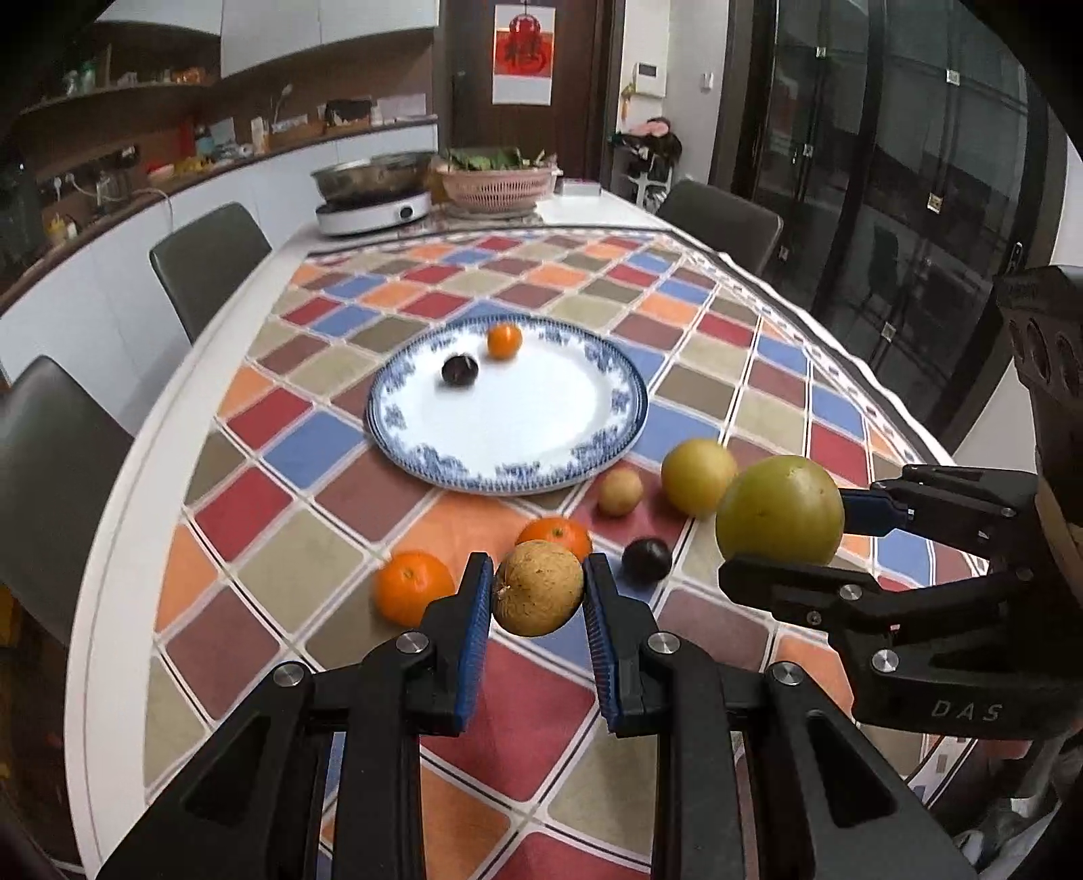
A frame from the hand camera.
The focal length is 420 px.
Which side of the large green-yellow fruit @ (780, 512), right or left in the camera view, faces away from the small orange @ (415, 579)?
Right.
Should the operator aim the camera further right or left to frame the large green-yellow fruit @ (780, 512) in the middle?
Right.
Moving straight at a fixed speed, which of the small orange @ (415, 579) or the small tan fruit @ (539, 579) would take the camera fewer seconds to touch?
The small tan fruit.
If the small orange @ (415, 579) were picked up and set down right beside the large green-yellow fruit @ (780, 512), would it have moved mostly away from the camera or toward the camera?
Toward the camera.
